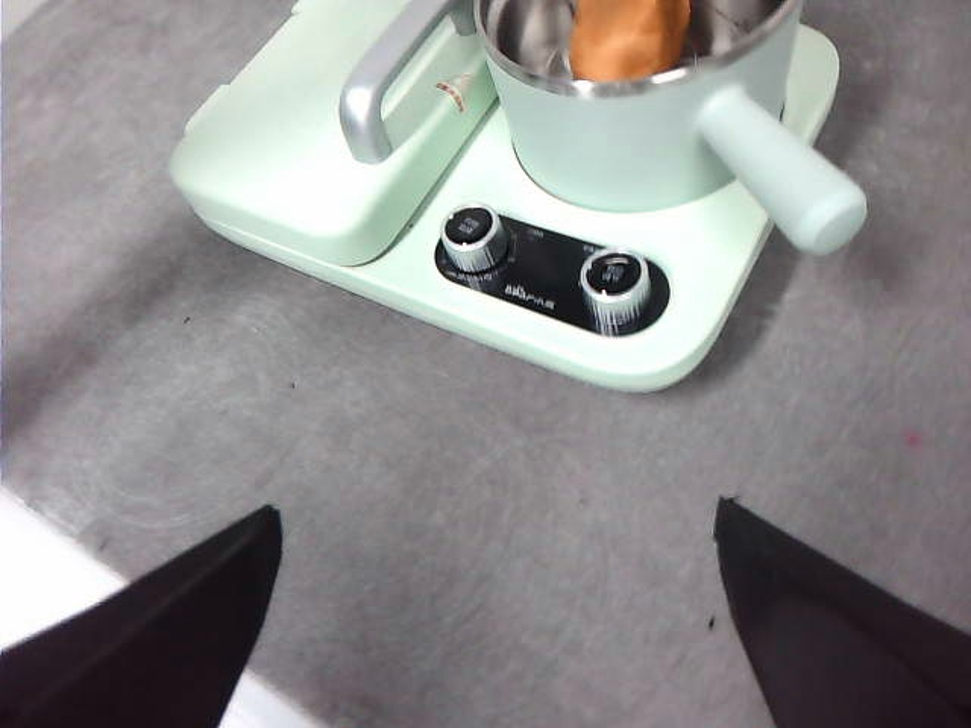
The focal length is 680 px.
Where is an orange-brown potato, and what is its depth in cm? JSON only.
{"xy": [625, 38], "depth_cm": 32.7}
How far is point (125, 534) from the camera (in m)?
0.406
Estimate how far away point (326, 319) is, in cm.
44.8
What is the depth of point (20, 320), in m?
0.513
